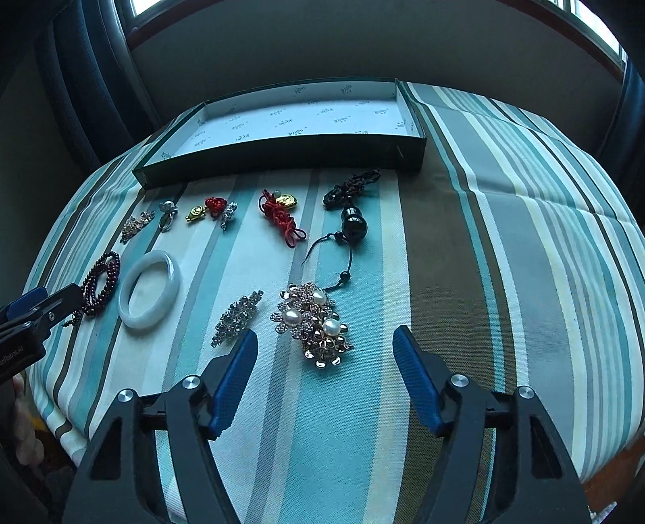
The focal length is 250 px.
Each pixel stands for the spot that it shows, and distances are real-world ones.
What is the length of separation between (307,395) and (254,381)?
0.102 ft

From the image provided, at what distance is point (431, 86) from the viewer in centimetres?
39.9

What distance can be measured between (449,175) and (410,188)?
0.05 metres

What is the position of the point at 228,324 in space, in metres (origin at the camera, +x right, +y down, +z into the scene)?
(-0.057, 0.032, 0.135)

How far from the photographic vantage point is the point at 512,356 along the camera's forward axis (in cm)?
10.8

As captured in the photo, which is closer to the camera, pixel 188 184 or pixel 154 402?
pixel 154 402

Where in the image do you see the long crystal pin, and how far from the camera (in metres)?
(238, 317), 0.138 metres

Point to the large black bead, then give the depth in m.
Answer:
[354, 220], 0.157 m

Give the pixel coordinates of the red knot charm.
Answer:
(278,218)

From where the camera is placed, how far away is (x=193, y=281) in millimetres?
164

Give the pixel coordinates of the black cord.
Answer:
[345,276]

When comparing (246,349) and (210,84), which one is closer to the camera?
(246,349)

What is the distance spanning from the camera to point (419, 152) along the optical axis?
0.597 ft

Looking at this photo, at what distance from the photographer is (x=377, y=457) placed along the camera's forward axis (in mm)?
94

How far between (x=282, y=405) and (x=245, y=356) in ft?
0.13

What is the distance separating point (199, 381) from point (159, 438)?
10.0 centimetres

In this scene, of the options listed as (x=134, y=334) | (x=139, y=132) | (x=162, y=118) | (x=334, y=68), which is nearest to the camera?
(x=134, y=334)

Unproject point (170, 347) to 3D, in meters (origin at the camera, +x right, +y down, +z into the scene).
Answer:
(-0.105, 0.053, 0.137)

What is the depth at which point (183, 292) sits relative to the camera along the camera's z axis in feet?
0.52

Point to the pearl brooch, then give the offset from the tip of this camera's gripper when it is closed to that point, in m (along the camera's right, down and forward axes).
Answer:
[313,323], offset (-0.007, -0.009, -0.006)

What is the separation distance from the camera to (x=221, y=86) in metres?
0.63

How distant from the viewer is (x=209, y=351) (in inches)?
5.29
